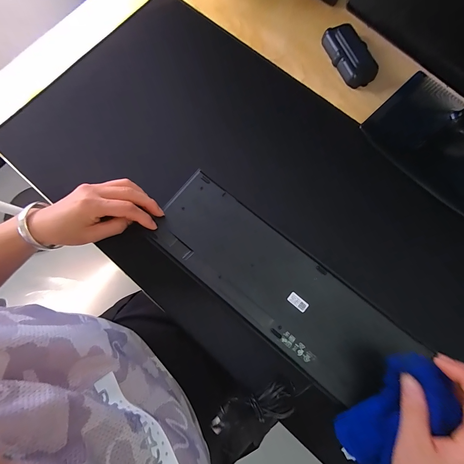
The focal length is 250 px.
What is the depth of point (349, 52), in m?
0.40
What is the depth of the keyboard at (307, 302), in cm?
32.5
